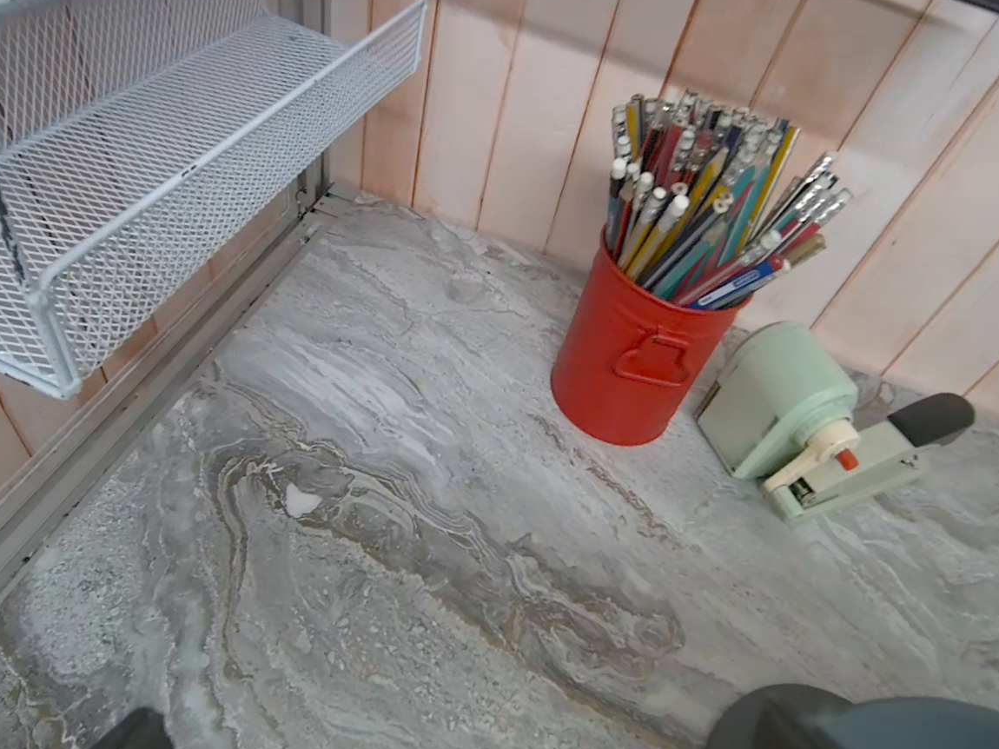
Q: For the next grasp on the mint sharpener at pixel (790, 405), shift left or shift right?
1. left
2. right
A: 2
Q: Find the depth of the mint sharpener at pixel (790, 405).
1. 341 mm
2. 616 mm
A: 1
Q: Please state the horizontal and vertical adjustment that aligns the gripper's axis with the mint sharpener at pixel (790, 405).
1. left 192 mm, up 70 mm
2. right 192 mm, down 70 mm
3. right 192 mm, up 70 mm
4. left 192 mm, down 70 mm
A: 2
